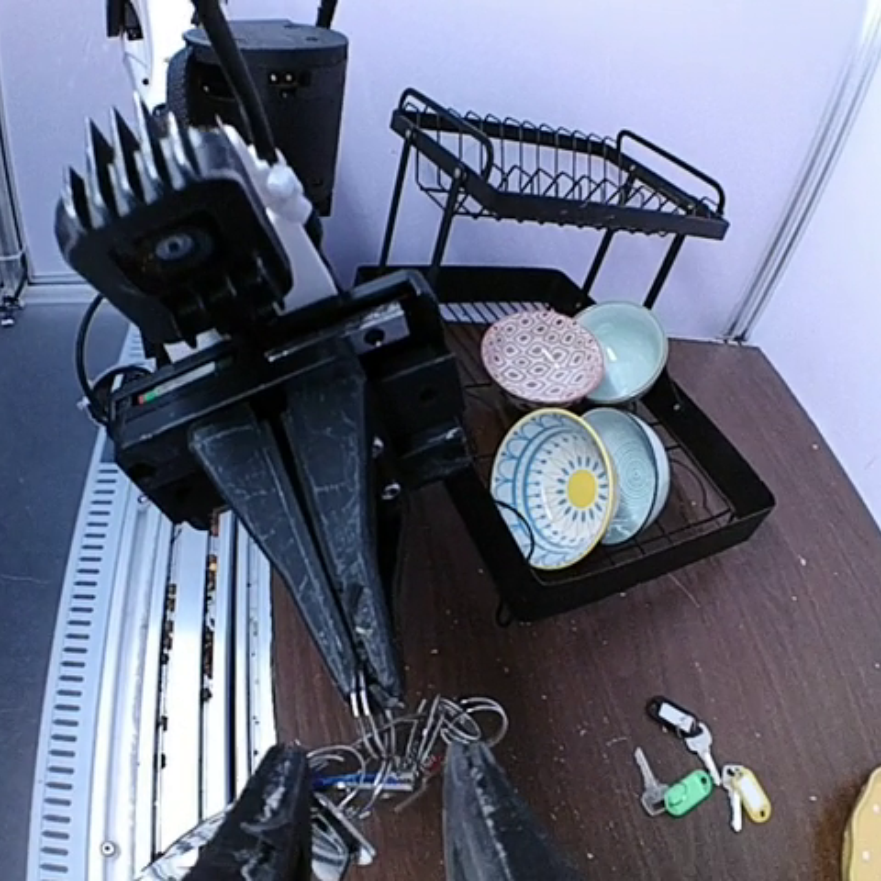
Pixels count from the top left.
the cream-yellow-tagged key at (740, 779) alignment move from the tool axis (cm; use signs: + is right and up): (28.1, -29.7)
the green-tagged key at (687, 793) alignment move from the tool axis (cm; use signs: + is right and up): (22.7, -28.9)
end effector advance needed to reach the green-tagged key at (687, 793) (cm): 16.3
